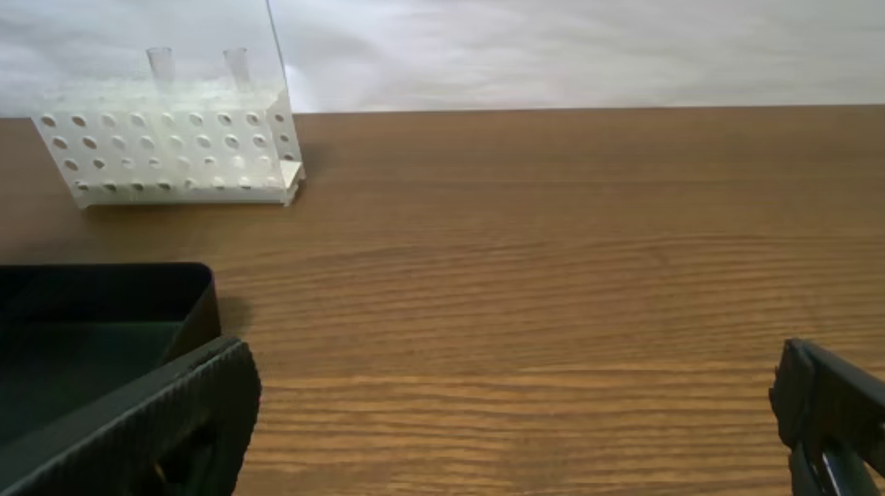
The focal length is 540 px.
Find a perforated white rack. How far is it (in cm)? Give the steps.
Location: (190, 143)
Opposite edges: (40, 129), (292, 125)
Size in the image = √((292 - 40)² + (129 - 125)²) = 252 px
True size ≈ 19.4 cm
Distance from the camera = focal length · true size / size in the image = 540 · 19.4 / 252 = 41.6 cm
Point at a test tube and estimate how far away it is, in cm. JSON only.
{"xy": [238, 53], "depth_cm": 57.4}
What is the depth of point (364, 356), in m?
0.323
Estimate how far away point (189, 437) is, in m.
0.080
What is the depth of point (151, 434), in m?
0.072
